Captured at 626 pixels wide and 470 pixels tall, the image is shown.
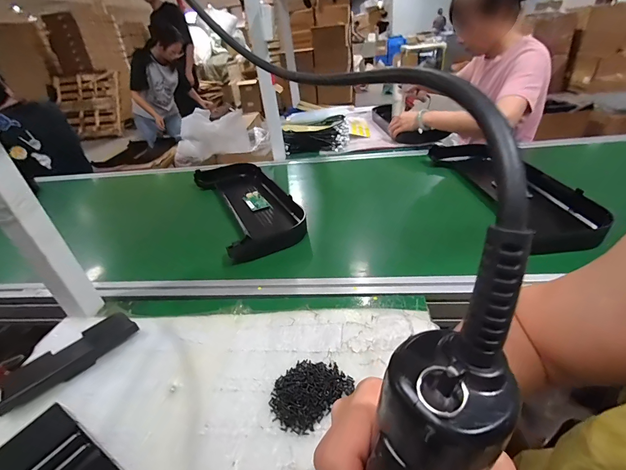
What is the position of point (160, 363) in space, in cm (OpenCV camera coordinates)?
(-21.1, 17.7, 43.2)

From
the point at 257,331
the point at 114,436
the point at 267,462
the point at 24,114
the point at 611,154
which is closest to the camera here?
the point at 267,462

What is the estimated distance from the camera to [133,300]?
0.557 m

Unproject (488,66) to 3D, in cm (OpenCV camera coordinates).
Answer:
(59.2, -56.8, 105.6)

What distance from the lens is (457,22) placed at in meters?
1.028

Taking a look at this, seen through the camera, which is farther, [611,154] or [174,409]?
[611,154]

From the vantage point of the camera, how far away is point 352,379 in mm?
380

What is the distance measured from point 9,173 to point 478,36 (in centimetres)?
127.9

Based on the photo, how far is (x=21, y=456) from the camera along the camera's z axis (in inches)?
12.79

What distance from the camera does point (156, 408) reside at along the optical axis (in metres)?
0.377

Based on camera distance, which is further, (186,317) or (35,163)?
(35,163)

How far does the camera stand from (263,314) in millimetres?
486

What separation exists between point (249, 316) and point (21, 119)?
5.483ft

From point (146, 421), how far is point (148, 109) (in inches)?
103.60

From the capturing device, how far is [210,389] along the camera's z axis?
39.1 centimetres

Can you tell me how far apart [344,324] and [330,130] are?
88.9cm

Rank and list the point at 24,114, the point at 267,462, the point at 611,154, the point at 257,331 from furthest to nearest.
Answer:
the point at 24,114 → the point at 611,154 → the point at 257,331 → the point at 267,462

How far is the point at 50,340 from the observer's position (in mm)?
479

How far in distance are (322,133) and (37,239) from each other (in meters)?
0.924

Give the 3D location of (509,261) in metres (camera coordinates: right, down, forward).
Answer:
(0.049, 0.007, 0.078)

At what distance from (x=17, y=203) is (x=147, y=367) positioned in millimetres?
284

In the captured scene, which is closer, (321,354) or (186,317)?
(321,354)

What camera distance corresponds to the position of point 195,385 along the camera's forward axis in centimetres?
39.8
